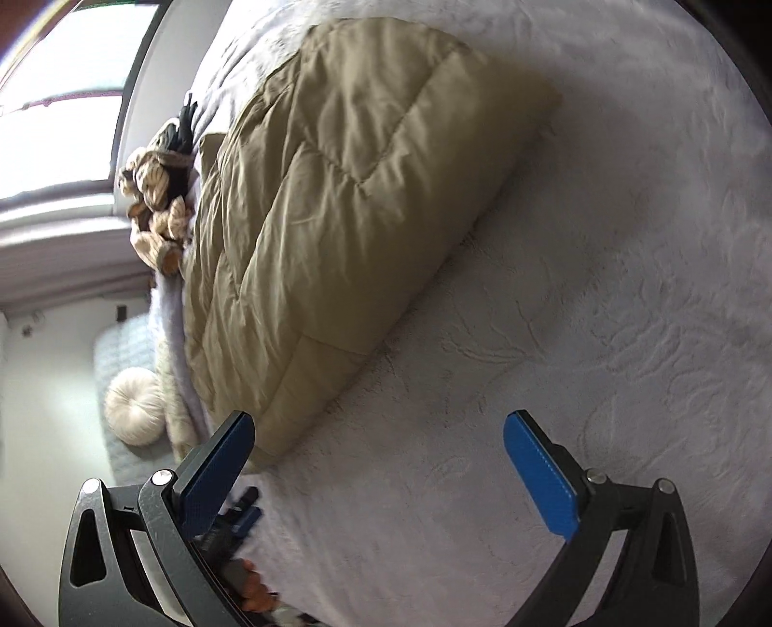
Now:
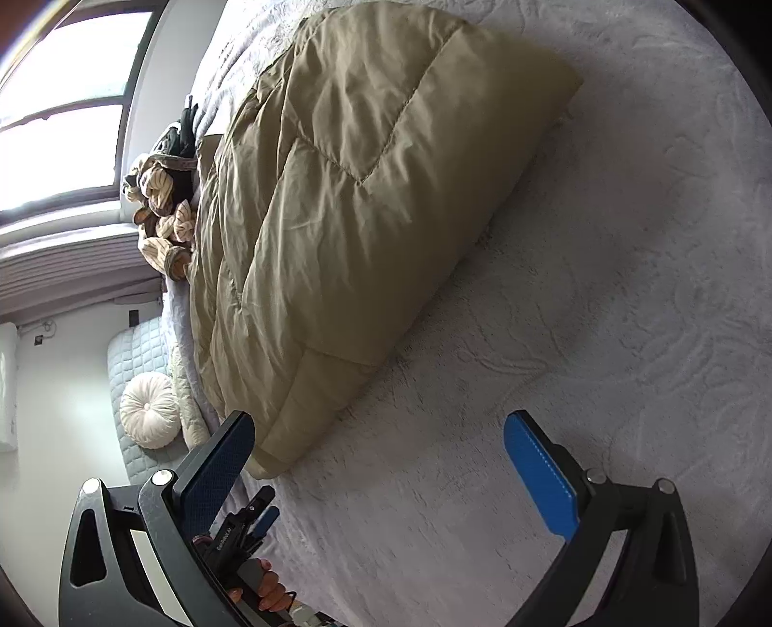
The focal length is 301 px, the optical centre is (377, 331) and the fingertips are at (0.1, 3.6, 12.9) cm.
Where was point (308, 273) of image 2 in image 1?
[308, 266]
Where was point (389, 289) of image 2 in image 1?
[382, 281]
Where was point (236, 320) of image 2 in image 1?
[233, 310]
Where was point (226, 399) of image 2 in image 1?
[217, 391]
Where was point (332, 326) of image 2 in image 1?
[328, 315]
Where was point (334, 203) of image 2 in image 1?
[336, 202]
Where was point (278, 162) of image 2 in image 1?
[283, 163]
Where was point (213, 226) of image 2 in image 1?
[214, 221]
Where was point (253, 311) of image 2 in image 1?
[251, 301]
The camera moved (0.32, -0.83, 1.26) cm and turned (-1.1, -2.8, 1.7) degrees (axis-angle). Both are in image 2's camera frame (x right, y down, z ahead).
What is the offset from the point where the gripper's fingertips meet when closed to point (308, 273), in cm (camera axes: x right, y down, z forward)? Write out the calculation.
Same point in image 1: (308, 266)
Lens distortion: small
With the camera's turn undone = (308, 266) rotated by (1.1, 2.8, -1.7) degrees = (321, 262)
Disparity in x = 321 − 308 = 13 px
Pixels from centre = 321 − 377 = -56 px
Depth = (focal length × move right − pixels from centre × move ahead) / disparity = (301 × 0.32 − (-56) × 1.26) / 13 = (96.32 − (-70.56)) / 13 = 166.88 / 13 = 12.8 cm
Right of the camera = (x − centre x) × depth / focal length = (308 − 377) × 12.8 / 301 = -2.9 cm
Down from the camera = (y − centre y) × depth / focal length = (273 − 331) × 12.8 / 301 = -2.5 cm
From the fingertips = (right, down, depth) − fingertips = (-2.9, -2.5, 12.8) − (0.1, 3.6, 12.9) = (-3.0, -6.1, -0.1) cm
If I closed now, would that point be between the fingertips? no
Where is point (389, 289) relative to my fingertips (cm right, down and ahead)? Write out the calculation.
Same point in image 1: (382, 281)
Lens distortion: small
With the camera's turn undone = (382, 281) rotated by (1.1, 2.8, -1.7) degrees = (395, 275)
Disparity in y = 275 − 289 = -14 px
Pixels from centre = 275 − 331 = -56 px
Depth = (focal length × move down − pixels from centre × move ahead) / disparity = (301 × (-0.83) − (-56) × 1.26) / (-14) = (-249.83 − (-70.56)) / (-14) = -179.27 / (-14) = 12.8 cm
Right of the camera = (x − centre x) × depth / focal length = (389 − 377) × 12.8 / 301 = 0.5 cm
Down from the camera = (y − centre y) × depth / focal length = (289 − 331) × 12.8 / 301 = -1.8 cm
From the fingertips = (right, down, depth) − fingertips = (0.5, -1.8, 12.8) − (0.1, 3.6, 12.9) = (0.4, -5.4, -0.1) cm
If I closed now, would that point be between the fingertips? no
